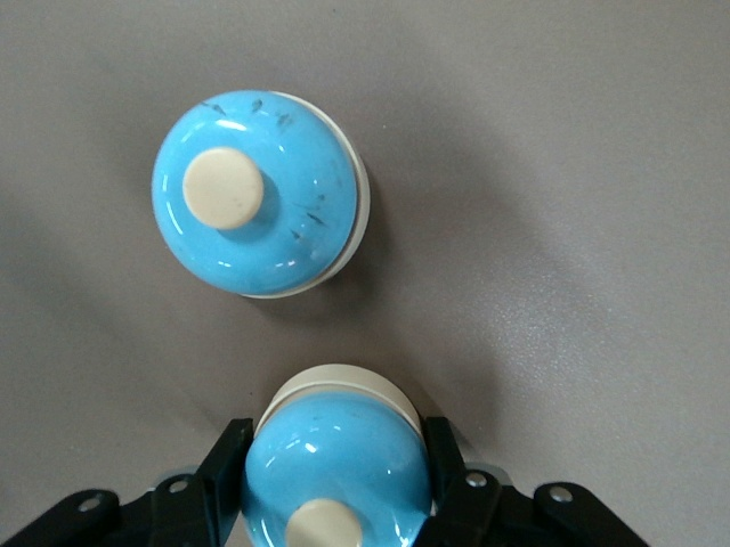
### Looking at this photo, what's the depth of pixel (243,336)? (in inches)
6 inches

### Okay, the blue bell @ (338,456) versus pixel (45,422): which one's closer to the camera?
the blue bell @ (338,456)

### Distance, pixel (45,422) to the blue bell @ (338,456)? (in inches)
5 inches

### Pixel (374,351) nearer to the lens than pixel (317,174)?
no

### Compute the depth of pixel (674,449) in camera coordinates. (in inches)
6 inches

### Camera distance of pixel (497,204)? (in inches)
5 inches

### Give the depth of pixel (708,408) relative to the camera. (in inches)
5 inches

